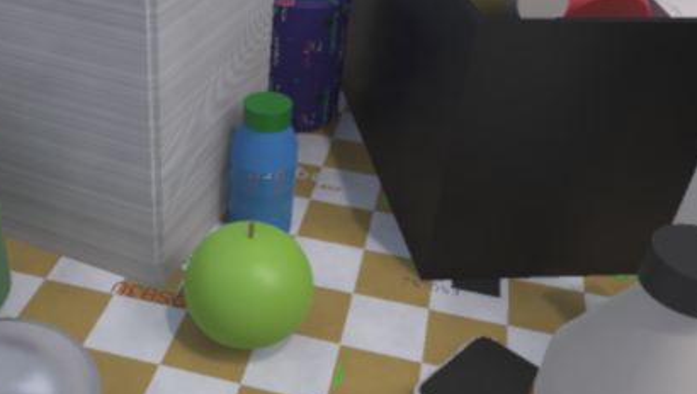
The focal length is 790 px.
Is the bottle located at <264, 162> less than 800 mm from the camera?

Yep.

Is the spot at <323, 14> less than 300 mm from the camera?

Nope.

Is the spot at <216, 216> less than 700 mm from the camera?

Yep.

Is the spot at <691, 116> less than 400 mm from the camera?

Nope.

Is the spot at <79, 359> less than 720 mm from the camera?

Yep.

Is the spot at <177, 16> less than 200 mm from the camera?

Nope.

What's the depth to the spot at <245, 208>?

505 mm.

